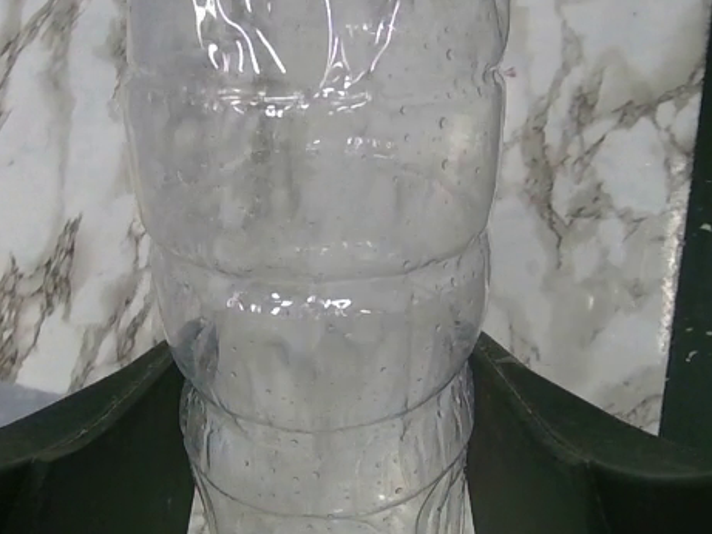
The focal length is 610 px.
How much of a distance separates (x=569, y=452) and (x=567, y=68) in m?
0.340

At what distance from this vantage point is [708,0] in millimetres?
354

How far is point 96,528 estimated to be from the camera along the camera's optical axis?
0.275 feet

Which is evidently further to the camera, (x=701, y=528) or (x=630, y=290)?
(x=630, y=290)

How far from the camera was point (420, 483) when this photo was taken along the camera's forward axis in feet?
0.317

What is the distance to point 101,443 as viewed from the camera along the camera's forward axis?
0.085 metres

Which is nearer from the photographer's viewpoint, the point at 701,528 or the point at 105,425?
the point at 701,528

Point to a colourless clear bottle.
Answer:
[325,238]

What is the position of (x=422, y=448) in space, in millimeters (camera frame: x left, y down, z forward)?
(-10, 29, 96)

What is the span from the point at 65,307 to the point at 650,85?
0.391 metres

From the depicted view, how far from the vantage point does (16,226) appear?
0.428m

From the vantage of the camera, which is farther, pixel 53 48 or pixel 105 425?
pixel 53 48

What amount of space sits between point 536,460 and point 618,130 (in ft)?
1.024

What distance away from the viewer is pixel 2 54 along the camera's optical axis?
1.576 feet

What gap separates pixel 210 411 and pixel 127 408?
13mm

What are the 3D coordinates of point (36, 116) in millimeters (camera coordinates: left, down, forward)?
(241, -114, 453)

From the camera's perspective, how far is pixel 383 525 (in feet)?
0.314

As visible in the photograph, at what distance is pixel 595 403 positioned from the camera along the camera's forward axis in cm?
30.9
